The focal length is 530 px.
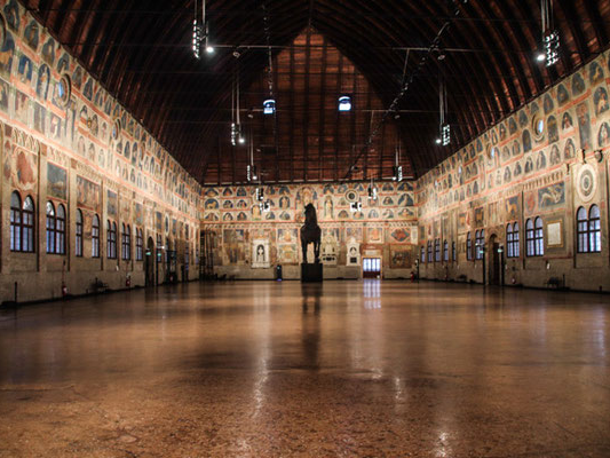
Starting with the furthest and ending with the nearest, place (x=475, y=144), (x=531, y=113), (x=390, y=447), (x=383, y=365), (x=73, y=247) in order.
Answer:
(x=475, y=144), (x=531, y=113), (x=73, y=247), (x=383, y=365), (x=390, y=447)

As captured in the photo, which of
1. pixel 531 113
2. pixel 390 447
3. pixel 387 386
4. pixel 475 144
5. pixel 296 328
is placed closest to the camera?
pixel 390 447

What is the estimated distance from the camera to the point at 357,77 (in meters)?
48.9

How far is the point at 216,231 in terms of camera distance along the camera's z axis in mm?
59208

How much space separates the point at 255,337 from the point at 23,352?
375cm

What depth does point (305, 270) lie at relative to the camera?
43563 mm

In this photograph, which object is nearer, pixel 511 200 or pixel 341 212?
pixel 511 200

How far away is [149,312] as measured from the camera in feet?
51.0

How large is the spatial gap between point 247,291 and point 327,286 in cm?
777

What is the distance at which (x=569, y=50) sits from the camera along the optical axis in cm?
2544

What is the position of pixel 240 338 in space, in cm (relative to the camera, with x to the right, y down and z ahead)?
(-115, 196, 952)

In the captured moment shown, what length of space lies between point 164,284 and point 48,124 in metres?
21.2

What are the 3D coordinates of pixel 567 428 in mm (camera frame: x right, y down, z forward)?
(2056, 1566, 4166)

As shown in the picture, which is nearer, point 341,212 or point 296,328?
point 296,328

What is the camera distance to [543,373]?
625 cm

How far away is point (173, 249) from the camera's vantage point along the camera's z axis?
149 ft

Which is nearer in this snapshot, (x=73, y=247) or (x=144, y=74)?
(x=73, y=247)

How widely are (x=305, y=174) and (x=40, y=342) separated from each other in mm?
50904

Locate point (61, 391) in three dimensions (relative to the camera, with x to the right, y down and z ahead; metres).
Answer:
(-2.57, 1.71, 5.59)

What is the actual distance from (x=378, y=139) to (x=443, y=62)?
67.2 feet

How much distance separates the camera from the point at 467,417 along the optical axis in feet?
14.8

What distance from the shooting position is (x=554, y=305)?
17290mm

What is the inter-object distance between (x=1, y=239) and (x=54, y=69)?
26.8 feet
